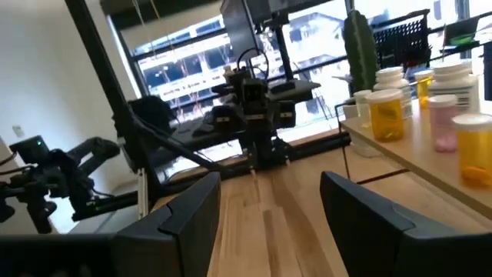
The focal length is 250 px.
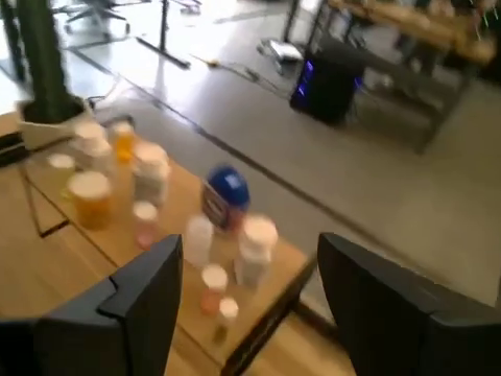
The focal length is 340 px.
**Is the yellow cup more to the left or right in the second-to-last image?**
Right.

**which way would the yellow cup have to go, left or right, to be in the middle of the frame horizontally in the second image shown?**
Right.

